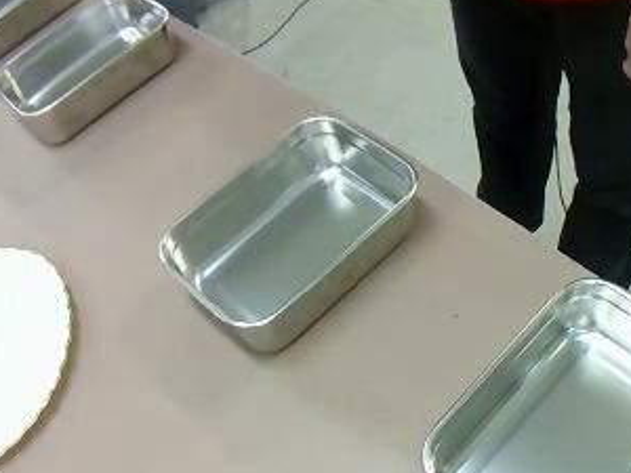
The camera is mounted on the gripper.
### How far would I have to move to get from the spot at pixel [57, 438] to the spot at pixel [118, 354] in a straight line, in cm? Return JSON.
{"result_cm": 8.3}

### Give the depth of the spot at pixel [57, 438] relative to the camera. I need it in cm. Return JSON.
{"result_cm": 55.8}

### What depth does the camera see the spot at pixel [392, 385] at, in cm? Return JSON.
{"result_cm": 52.9}

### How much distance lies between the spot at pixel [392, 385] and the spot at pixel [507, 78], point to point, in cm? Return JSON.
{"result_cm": 73.6}

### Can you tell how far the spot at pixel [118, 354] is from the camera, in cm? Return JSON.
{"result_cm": 59.3}

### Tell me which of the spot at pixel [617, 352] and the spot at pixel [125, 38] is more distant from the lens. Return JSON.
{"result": "spot at pixel [125, 38]"}

